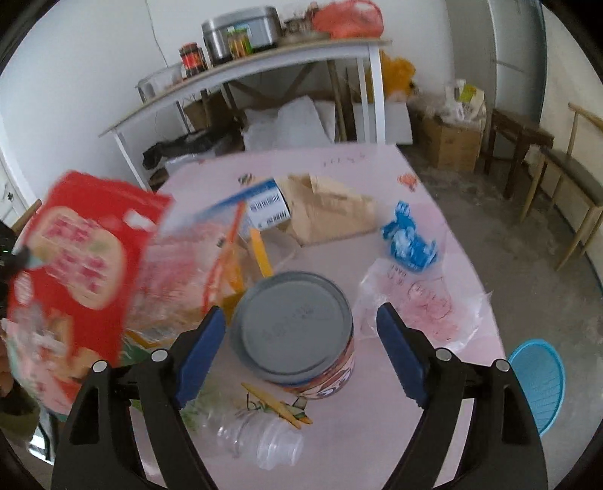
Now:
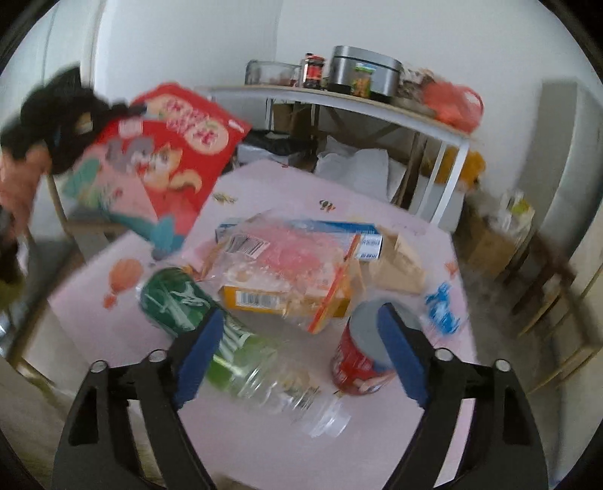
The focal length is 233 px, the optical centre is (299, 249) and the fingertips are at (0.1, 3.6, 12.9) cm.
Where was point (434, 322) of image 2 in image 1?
[398, 261]
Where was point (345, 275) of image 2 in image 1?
[229, 264]
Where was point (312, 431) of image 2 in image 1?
[262, 465]
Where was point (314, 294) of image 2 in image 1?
[191, 308]
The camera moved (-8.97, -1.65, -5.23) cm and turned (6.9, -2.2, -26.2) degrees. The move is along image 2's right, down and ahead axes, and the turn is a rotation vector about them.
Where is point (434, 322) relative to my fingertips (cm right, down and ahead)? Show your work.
Match in image 1: (398, 261)
Lens distortion: too large to triangulate
Estimated depth ≈ 23.7 cm
Right of the camera ≈ 16.4 cm
Down from the camera ≈ 8.9 cm
From the fingertips = (right, down, depth) − fingertips = (16.4, 8.9, 23.7) − (0.1, 3.6, 12.9) = (16.3, 5.3, 10.8) cm
Between the fingers? no
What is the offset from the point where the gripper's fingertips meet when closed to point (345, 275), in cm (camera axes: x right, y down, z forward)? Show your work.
Match in image 1: (229, 264)
Lens distortion: small
Without the rotation = (229, 264) rotated by (-6.9, 2.2, 26.2) degrees = (232, 261)
Shift in x = 232 − 345 = -113 px
Pixels from centre = 232 − 299 = -67 px
Depth = (focal length × move right − pixels from centre × move ahead) / shift = (233 × (-8.97) − (-67) × (-5.23)) / (-113) = (-2090.01 − 350.41) / (-113) = -2440.42 / (-113) = 21.6 cm
Right of the camera ≈ 4.4 cm
Down from the camera ≈ 2.5 cm
From the fingertips = (right, down, depth) − fingertips = (4.4, 2.5, 21.6) − (0.1, 3.6, 12.9) = (4.3, -1.1, 8.7) cm
Between the fingers? no
